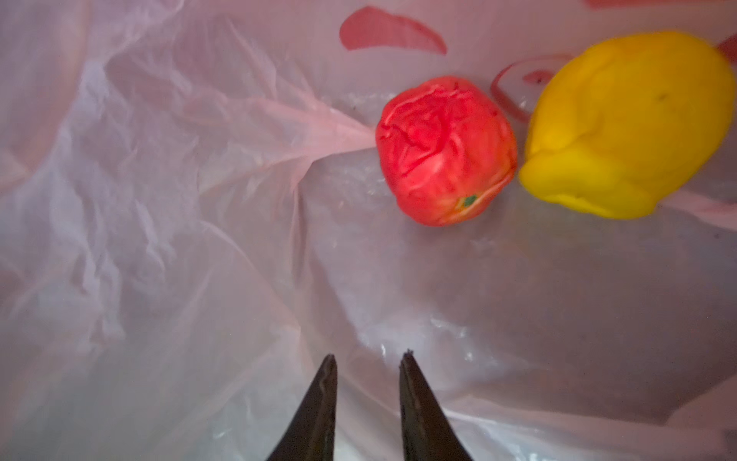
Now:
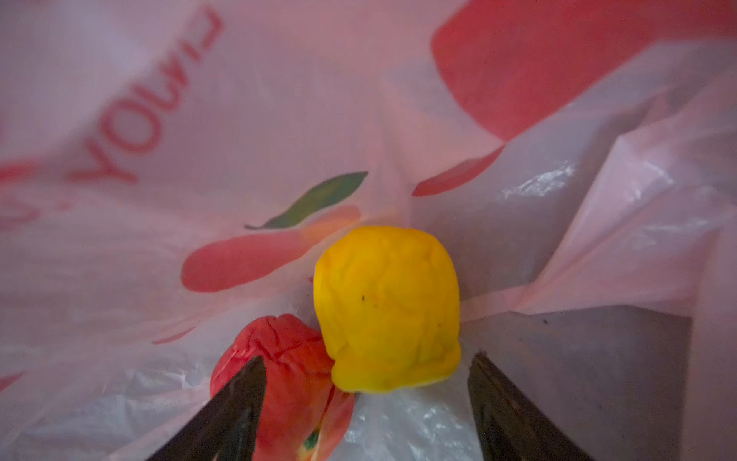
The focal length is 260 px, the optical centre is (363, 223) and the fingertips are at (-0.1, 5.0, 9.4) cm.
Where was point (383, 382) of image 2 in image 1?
[616, 182]
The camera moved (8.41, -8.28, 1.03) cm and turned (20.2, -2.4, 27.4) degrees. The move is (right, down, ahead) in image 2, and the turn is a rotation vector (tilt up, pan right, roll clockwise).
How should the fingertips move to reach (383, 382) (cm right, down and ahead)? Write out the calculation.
Same point in image 1: (616, 182)
Lens distortion: small
Corrected for the turn = (616, 182) rotated by (-20.2, 2.4, -27.4) degrees = (593, 159)
Shift in y = 159 - 382 = -223 px
Pixels from centre = 159 - 223 = -64 px
Depth = (focal length * move down - pixels from centre * move ahead) / shift = (260 * (-8.28) - (-64) * 1.03) / (-223) = (-2152.8 - (-65.92)) / (-223) = -2086.88 / (-223) = 9.4 cm
Right of the camera: about 0.7 cm
Down from the camera: about 5.3 cm
From the fingertips = (right, down, depth) - fingertips = (0.7, 5.3, 9.4) - (-0.1, 5.0, 9.4) = (0.8, 0.3, 0.0) cm
Between the fingers? yes
